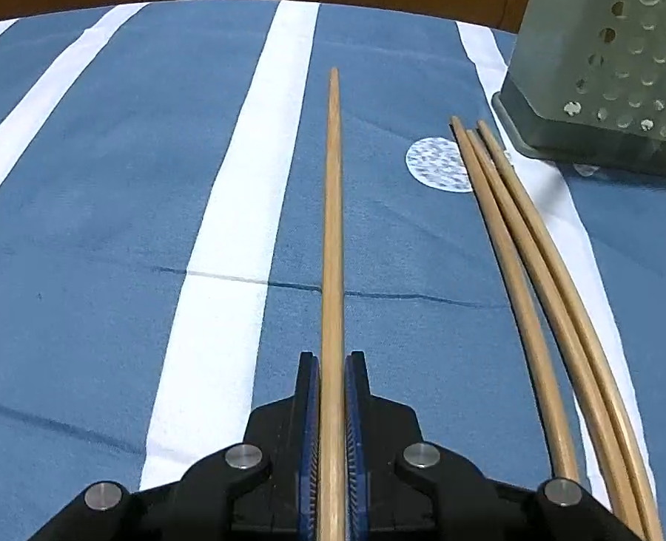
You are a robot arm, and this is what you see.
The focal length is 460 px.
The camera is separated from the spot at pixel 531,67 by 19.7 cm.
The camera sees the spot at pixel 45,89 at a depth of 21.3 cm.
Of the pair the spot at pixel 472,157 and the spot at pixel 144,335, the one farther out is the spot at pixel 472,157.
Between the spot at pixel 208,395 and the spot at pixel 665,309, the object deeper in the scene is the spot at pixel 665,309.
The real-world distance between the spot at pixel 531,67 and the spot at pixel 45,89 is approximately 26.8 cm.
The estimated depth of the spot at pixel 484,330 from the camera is 14.9 cm.
